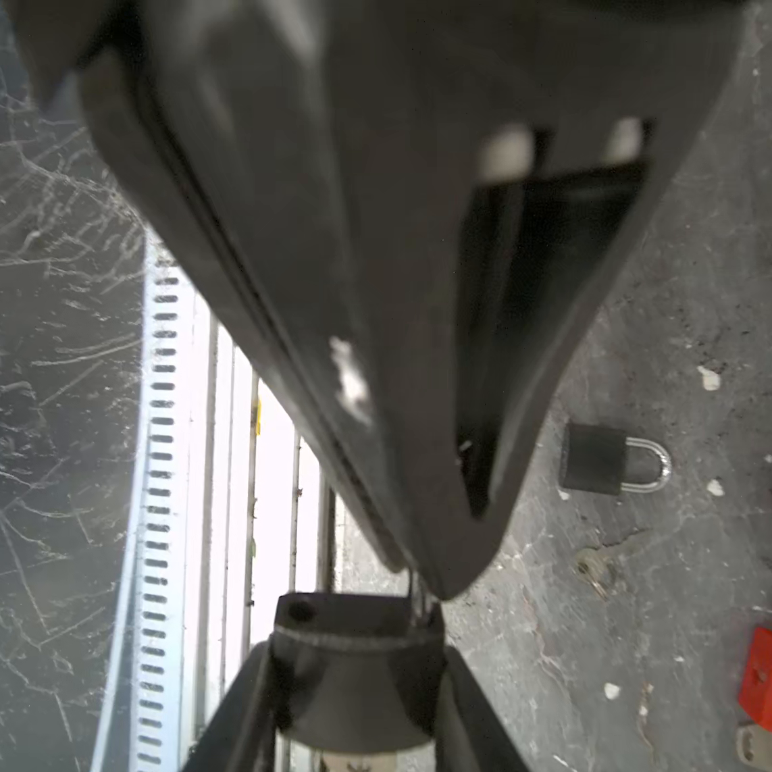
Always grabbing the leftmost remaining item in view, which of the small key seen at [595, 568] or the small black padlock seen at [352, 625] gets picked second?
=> The small key.
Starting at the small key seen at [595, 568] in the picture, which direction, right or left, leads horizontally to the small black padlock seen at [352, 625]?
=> Left.
